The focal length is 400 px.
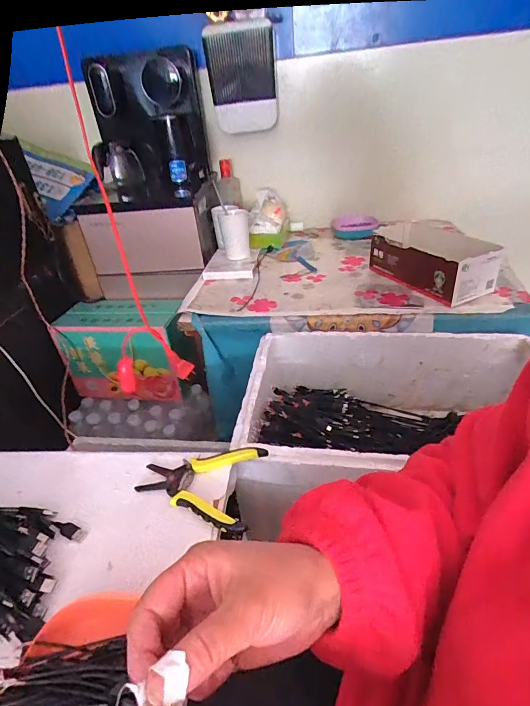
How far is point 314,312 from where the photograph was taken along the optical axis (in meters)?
0.822

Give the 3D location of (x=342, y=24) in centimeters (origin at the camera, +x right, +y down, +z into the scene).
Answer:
(17.7, -75.5, 91.3)

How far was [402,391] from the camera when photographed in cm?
84.5

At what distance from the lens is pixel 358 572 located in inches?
9.72

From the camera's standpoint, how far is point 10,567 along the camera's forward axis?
0.415 m

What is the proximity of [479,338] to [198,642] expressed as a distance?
2.397ft

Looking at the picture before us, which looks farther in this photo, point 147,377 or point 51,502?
point 147,377

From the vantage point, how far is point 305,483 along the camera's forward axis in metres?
0.576

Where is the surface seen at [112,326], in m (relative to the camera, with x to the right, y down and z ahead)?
(-0.389, -0.068, 1.016)

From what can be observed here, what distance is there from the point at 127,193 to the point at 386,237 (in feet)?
2.356

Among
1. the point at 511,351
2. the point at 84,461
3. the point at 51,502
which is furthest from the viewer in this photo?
the point at 511,351

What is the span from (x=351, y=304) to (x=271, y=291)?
0.189 m

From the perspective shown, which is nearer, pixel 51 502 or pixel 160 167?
pixel 51 502

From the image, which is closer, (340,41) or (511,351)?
(511,351)

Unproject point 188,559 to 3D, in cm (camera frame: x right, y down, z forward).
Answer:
(-4.6, 12.5, 23.9)

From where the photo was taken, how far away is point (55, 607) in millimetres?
396

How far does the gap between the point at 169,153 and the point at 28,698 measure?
1.078m

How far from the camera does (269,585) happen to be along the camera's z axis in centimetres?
22.6

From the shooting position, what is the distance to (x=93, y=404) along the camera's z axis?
1.120 meters

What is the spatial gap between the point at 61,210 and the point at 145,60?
430 mm

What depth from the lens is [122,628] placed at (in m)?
0.359

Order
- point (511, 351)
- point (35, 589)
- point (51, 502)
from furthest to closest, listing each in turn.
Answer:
point (511, 351)
point (51, 502)
point (35, 589)

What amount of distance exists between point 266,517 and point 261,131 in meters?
0.976
